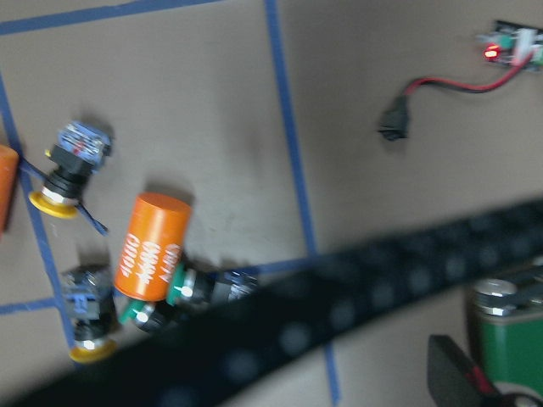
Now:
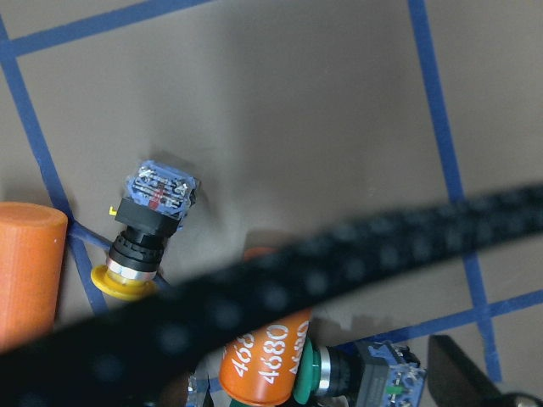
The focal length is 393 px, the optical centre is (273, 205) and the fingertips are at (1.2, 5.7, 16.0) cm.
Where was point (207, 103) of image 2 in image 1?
[122, 86]
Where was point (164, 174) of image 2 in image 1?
[84, 131]
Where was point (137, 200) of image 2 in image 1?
[65, 147]
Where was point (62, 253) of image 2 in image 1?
[12, 180]
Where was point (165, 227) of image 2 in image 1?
[84, 168]
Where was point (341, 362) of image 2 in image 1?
[202, 280]
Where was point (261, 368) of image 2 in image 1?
[139, 272]
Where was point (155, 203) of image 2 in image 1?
[77, 151]
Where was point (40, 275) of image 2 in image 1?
out of view
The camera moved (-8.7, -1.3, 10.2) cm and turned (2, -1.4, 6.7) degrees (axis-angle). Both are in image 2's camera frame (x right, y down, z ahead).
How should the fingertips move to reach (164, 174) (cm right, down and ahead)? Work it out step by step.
In image 1: (84, 131)
Lens distortion: small
With the camera's turn undone = (84, 131) rotated by (-2, 1.4, -6.7) degrees = (90, 167)
Disparity in x = 90 - 164 = -74 px
Pixels from centre = 90 - 273 = -183 px
Depth = (focal length * move right - pixels from centre * move ahead) / disparity = (393 * (-8.7) - (-183) * 10.2) / (-74) = (-3419.1 - (-1866.6)) / (-74) = -1552.5 / (-74) = 21.0 cm
Right of the camera = (x - centre x) * depth / focal length = (164 - 273) * 21.0 / 393 = -5.8 cm
Down from the camera = (y - centre y) * depth / focal length = (174 - 205) * 21.0 / 393 = -1.7 cm
Offset = (right, down, depth) - fingertips = (-5.8, -1.7, 21.0) - (1.2, 5.7, 16.0) = (-7.0, -7.4, 5.0) cm
If I closed now, would that point be between the fingertips? no
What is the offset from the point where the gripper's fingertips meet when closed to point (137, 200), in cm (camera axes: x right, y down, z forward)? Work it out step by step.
In image 1: (65, 147)
Lens distortion: small
With the camera's turn undone = (65, 147) rotated by (-2, 1.4, -6.7) degrees = (73, 185)
Disparity in x = 73 - 137 = -64 px
Pixels from centre = 73 - 273 = -200 px
Depth = (focal length * move right - pixels from centre * move ahead) / disparity = (393 * (-8.7) - (-200) * 10.2) / (-64) = (-3419.1 - (-2040)) / (-64) = -1379.1 / (-64) = 21.5 cm
Right of the camera = (x - centre x) * depth / focal length = (137 - 273) * 21.5 / 393 = -7.4 cm
Down from the camera = (y - centre y) * depth / focal length = (200 - 205) * 21.5 / 393 = -0.3 cm
Offset = (right, down, depth) - fingertips = (-7.4, -0.3, 21.5) - (1.2, 5.7, 16.0) = (-8.6, -6.0, 5.5) cm
If I closed now, would that point be between the fingertips? no
